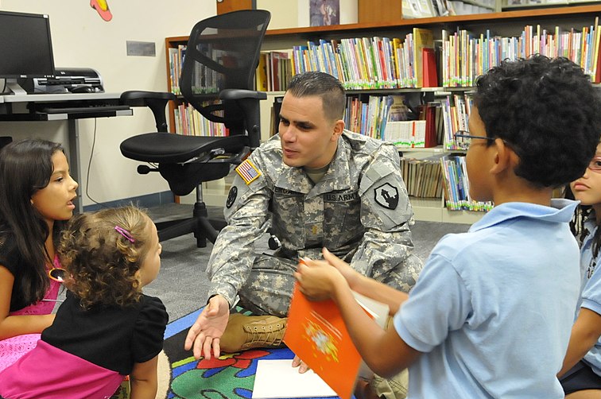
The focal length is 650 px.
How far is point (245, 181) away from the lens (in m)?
2.03

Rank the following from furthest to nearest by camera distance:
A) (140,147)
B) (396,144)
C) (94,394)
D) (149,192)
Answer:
(149,192), (396,144), (140,147), (94,394)

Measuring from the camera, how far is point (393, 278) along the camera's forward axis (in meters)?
1.96

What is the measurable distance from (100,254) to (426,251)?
2.09m

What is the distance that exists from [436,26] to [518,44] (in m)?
0.54

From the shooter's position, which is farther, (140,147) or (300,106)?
(140,147)

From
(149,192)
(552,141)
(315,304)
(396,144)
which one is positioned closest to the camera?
(552,141)

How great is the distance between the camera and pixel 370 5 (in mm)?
6322

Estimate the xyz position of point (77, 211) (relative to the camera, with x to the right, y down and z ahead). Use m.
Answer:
(-1.21, 0.06, 3.53)

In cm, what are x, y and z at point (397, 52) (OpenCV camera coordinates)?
(56, -85, 378)

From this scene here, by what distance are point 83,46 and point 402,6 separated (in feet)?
10.3

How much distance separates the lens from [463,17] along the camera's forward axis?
11.8ft

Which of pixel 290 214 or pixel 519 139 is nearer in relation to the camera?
pixel 519 139

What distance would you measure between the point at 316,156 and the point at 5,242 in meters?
0.87

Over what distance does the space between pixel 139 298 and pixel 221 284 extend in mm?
413

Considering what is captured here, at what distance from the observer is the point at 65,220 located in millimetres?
1750

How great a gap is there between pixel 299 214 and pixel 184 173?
1.10m

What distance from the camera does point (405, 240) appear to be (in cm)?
194

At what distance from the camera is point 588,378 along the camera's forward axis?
135cm

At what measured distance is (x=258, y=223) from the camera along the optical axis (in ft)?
6.46

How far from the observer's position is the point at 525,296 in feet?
2.73

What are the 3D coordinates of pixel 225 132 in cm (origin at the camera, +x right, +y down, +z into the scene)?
(-52, -46, 446)
